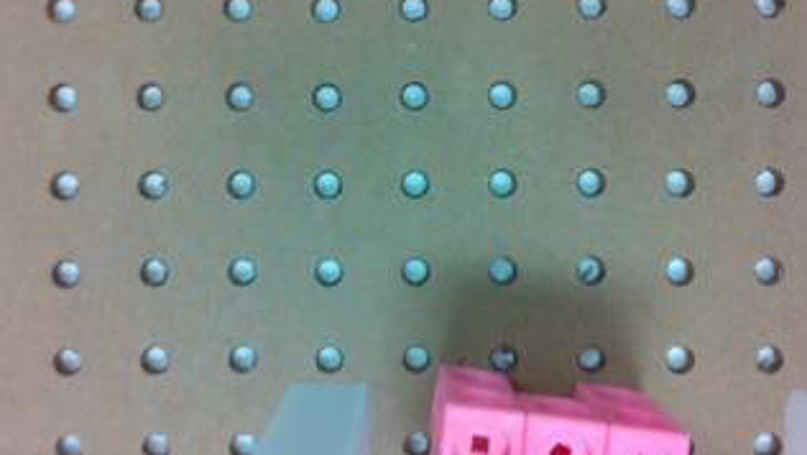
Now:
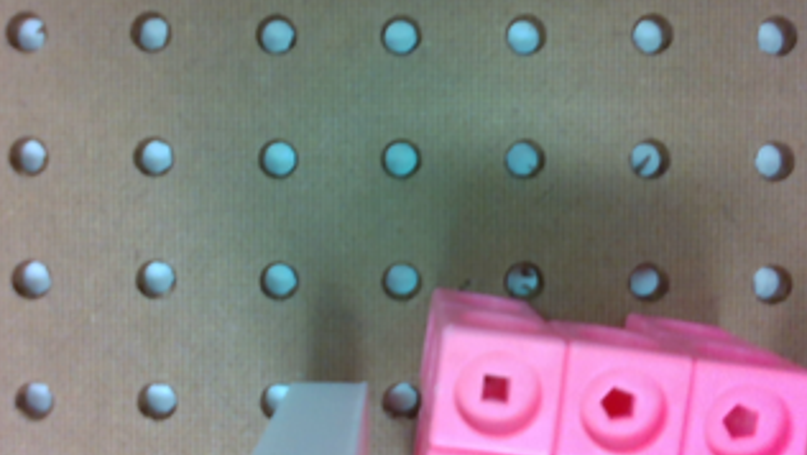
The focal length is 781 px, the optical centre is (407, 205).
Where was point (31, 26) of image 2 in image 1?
[155, 178]
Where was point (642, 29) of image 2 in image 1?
[584, 177]
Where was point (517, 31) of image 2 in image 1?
[496, 180]
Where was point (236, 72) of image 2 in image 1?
[298, 212]
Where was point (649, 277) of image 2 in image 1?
[593, 354]
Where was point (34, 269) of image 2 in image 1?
[157, 352]
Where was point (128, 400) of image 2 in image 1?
[223, 446]
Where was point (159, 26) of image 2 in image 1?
[244, 180]
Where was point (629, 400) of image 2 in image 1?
[568, 450]
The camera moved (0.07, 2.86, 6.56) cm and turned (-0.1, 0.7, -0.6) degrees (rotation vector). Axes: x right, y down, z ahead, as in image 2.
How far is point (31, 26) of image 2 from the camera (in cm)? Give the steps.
Same point in image 1: (155, 178)
Lens distortion: small
Corrected for the turn = (155, 178) rotated by (0.1, -0.7, 0.6) degrees = (145, 174)
Disparity in y = 174 - 26 = 148 px
Pixels from centre = 174 - 205 = -31 px
Depth = (focal length * move down - pixels from centre * move ahead) / disparity = (781 * 2.86 - (-31) * 6.56) / 148 = (2233.66 - (-203.36)) / 148 = 2437.02 / 148 = 16.5 cm
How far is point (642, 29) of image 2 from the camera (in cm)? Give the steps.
Same point in image 1: (584, 177)
Lens distortion: small
Corrected for the turn = (584, 177) rotated by (0.1, -0.7, 0.6) degrees = (574, 178)
Disparity in y = 178 - 29 = 149 px
Pixels from centre = 178 - 205 = -27 px
Depth = (focal length * move down - pixels from centre * move ahead) / disparity = (781 * 2.86 - (-27) * 6.56) / 149 = (2233.66 - (-177.12)) / 149 = 2410.78 / 149 = 16.2 cm
